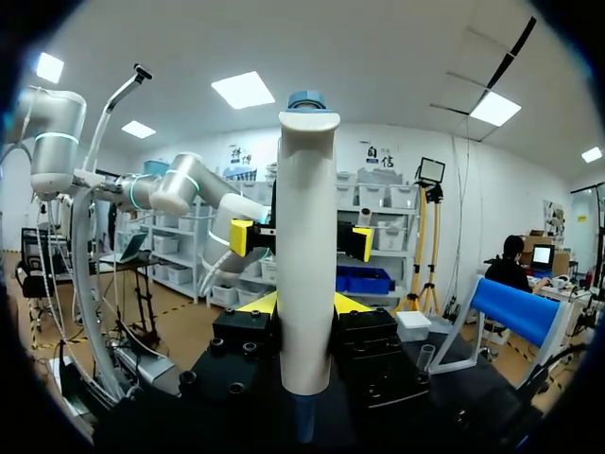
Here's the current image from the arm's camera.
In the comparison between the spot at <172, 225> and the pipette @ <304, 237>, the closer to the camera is the pipette @ <304, 237>.
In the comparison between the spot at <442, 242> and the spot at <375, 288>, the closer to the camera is the spot at <375, 288>.
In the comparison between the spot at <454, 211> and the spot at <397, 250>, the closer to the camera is the spot at <397, 250>.
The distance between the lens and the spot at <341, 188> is 2.03 meters.
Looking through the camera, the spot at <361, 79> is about 1.60 meters away.
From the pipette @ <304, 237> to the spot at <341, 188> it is 2.01 meters.
